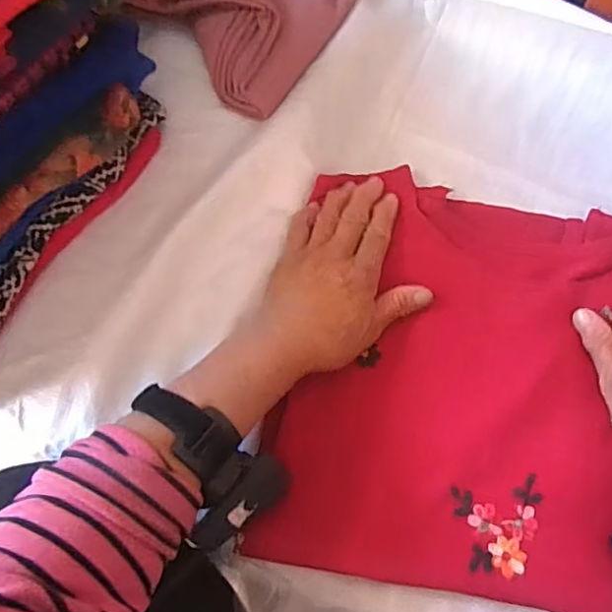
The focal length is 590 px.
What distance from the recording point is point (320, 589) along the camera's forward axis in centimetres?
37.7

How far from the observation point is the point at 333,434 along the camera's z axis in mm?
406

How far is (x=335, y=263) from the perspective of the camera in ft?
1.413

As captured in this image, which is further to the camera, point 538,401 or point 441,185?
point 441,185

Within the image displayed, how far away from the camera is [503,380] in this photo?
1.347ft

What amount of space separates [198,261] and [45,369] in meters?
0.136

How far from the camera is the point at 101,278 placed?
0.462 meters

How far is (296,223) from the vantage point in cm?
46.7

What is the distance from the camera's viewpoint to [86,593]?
28.8cm

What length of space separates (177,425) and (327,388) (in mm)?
117

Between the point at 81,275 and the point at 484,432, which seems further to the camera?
the point at 81,275

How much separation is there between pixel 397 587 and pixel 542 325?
0.213m

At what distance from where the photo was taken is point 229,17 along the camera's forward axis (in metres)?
0.517

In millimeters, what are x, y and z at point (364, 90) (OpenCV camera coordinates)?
(52, -179, 522)

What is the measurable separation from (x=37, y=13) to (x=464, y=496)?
402mm

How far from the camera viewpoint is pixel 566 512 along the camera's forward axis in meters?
0.374

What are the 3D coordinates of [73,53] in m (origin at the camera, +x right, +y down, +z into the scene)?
(-0.151, -0.162, 0.419)

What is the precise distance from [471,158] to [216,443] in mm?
316

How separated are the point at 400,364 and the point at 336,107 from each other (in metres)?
0.228

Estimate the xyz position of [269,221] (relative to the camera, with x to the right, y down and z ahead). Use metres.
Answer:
(-0.027, -0.062, 0.481)
